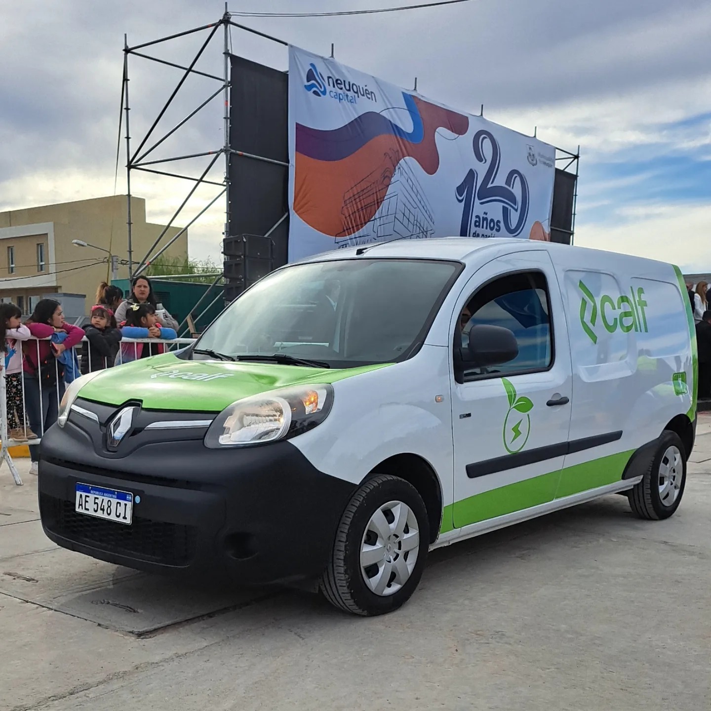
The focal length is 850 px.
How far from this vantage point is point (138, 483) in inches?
136

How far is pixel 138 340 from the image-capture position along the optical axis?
27.3 ft

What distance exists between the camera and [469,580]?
4312mm

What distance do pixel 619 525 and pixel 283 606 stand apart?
9.21ft

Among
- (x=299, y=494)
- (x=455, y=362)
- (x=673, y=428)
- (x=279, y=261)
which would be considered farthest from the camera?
(x=279, y=261)

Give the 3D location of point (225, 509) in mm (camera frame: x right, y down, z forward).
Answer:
(-504, 598, 3307)

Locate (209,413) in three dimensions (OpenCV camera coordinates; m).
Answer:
(-0.60, 0.24, 3.48)

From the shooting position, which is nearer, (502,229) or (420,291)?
(420,291)

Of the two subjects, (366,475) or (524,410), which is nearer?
(366,475)

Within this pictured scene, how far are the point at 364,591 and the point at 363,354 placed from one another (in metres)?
1.09

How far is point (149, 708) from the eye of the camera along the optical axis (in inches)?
111

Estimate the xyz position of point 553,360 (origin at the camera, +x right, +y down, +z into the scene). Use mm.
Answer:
(1107, 29, 4750)

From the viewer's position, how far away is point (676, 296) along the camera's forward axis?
6242mm

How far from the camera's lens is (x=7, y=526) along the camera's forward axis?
5414mm

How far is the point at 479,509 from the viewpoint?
424 cm

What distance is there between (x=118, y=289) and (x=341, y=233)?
766 cm

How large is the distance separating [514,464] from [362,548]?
1.16m

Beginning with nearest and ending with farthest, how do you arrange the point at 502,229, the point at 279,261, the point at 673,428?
the point at 673,428 → the point at 279,261 → the point at 502,229

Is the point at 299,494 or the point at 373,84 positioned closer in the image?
the point at 299,494

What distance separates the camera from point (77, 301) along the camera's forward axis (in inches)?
1671

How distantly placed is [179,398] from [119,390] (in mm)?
423

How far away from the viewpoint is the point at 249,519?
334 centimetres

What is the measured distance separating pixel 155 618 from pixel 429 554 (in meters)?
1.70
